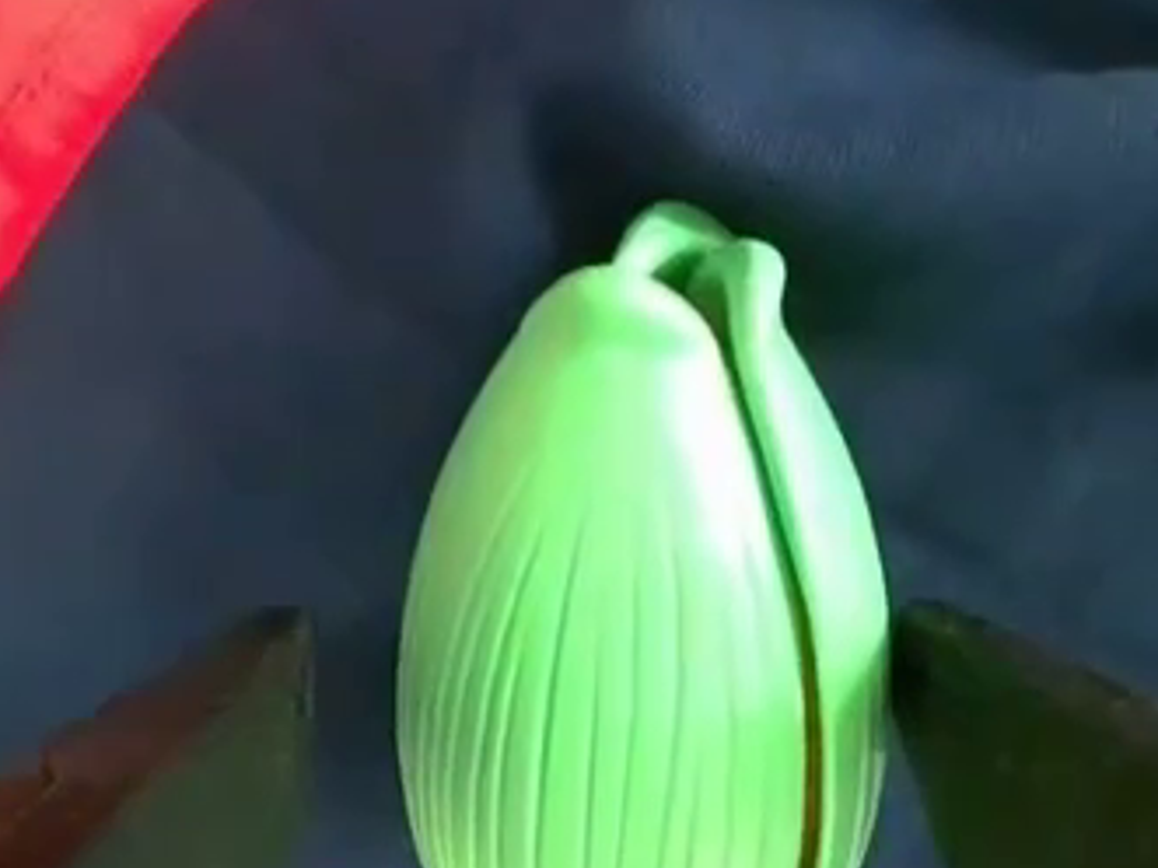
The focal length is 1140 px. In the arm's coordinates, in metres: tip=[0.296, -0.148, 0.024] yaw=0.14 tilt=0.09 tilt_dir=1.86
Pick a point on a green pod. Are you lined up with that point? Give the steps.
Green pod: pixel (645, 701)
Spot straight below the gripper: (618, 645)
Gap right in the picture ≈ 0.001 m
Gap up in the picture ≈ 0.002 m
Picture right, in the arm's axes = (cos(yaw), sin(yaw)) = (cos(0.14), sin(0.14)) = (0.990, 0.140)
Picture up, in the arm's axes = (-sin(yaw), cos(yaw)) = (-0.140, 0.990)
Move = gap right × picture right + gap up × picture up = 0.001 × (0.990, 0.140) + 0.002 × (-0.140, 0.990) = (0.001, 0.002) m
Target = tip + move = (0.296, -0.148) + (0.001, 0.002) = (0.297, -0.146) m
Length of the move = √(0.001² + 0.002²) = 0.002 m
Lined up (within 0.02 m)? 0.002 < 0.02, so yes
